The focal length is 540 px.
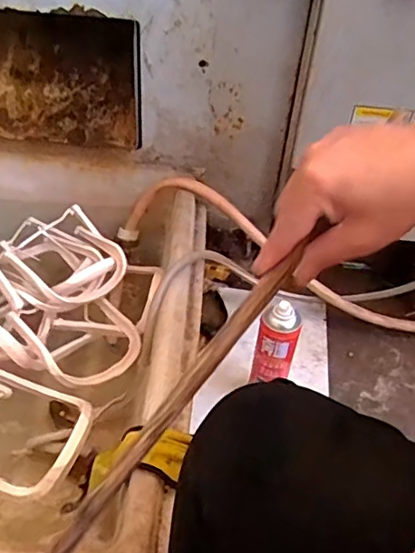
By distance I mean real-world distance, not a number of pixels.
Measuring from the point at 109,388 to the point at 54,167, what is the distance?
48.8cm

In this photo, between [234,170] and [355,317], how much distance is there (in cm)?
40.8

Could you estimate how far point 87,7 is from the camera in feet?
3.127

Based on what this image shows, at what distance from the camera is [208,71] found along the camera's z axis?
1016mm

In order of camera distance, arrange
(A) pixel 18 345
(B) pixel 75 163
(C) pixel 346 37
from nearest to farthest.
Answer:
1. (A) pixel 18 345
2. (C) pixel 346 37
3. (B) pixel 75 163

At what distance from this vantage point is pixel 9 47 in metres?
1.111

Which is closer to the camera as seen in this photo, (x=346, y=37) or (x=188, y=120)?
(x=346, y=37)

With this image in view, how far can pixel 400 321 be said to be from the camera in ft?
3.781

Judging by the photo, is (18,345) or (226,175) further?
(226,175)

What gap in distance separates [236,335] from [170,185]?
699 mm

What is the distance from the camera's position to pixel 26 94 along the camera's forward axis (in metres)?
1.122

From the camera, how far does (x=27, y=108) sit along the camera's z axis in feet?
3.638

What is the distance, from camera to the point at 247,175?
1.156 metres

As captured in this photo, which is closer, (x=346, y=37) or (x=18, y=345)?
(x=18, y=345)

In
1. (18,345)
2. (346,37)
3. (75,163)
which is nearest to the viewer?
(18,345)

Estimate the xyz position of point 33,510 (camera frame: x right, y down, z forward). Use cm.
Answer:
(-21.1, 28.3, 64.0)

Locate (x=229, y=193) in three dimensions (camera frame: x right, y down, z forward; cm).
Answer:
(4.6, -18.0, 117.5)

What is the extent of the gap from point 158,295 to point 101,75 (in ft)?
1.947

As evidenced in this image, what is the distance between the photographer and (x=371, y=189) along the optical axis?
321mm

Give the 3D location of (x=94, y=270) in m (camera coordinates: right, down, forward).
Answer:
(-0.202, -0.011, 0.955)

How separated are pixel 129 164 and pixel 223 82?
24.1 cm

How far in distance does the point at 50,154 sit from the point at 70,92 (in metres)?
0.153

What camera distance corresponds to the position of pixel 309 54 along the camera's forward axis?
36.86 inches
